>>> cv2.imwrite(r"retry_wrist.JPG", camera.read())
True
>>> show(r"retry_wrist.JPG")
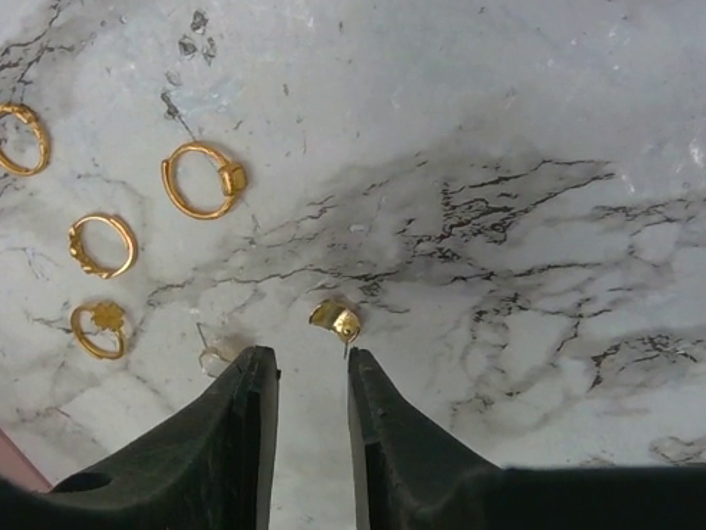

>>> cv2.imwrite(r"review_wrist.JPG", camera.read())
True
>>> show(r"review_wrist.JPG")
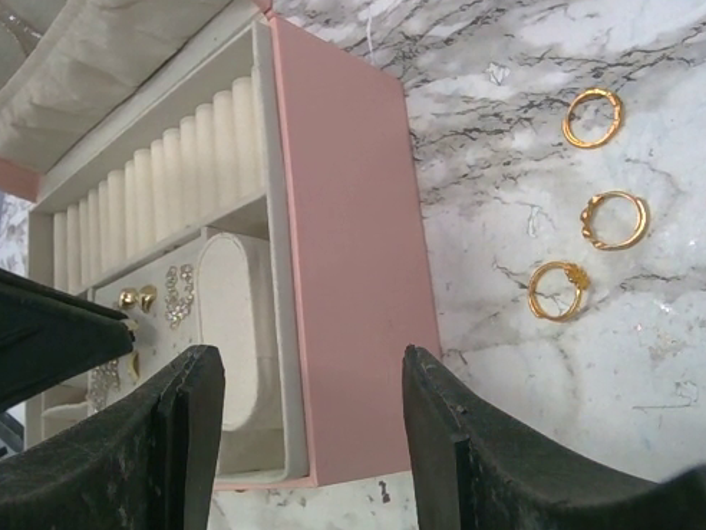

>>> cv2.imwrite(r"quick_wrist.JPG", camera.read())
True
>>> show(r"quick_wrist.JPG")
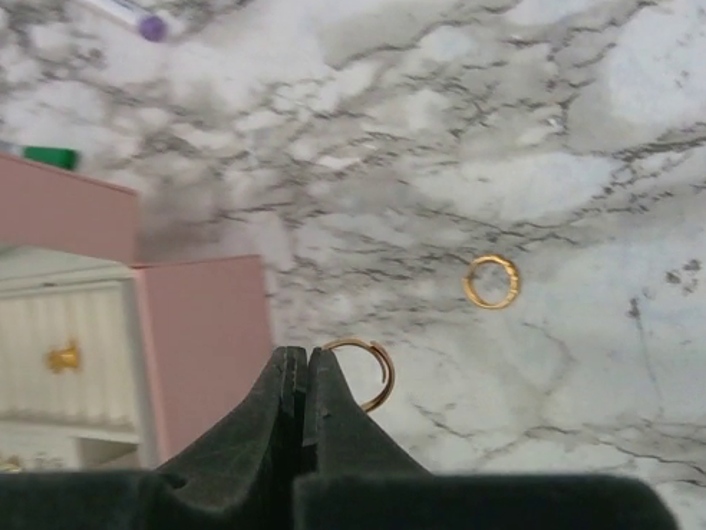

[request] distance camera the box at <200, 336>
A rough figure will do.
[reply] Somewhere near 25cm.
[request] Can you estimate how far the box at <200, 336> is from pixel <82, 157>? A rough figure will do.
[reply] About 16cm, straight-line.
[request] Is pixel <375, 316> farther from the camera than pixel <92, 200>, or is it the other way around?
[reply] Pixel <375, 316>, I'd say.
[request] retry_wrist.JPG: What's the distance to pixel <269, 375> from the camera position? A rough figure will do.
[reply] Its depth is about 13cm.
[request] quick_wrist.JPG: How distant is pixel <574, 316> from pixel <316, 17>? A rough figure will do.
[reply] 17cm or so.
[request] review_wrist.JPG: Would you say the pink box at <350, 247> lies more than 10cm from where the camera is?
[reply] Yes.
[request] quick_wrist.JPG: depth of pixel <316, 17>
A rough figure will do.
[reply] About 28cm from the camera.
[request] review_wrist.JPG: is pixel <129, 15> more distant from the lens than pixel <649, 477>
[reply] Yes.
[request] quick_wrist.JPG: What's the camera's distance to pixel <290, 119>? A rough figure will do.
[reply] The depth is 28cm.
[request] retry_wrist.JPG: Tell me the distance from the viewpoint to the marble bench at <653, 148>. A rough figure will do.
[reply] Roughly 14cm.
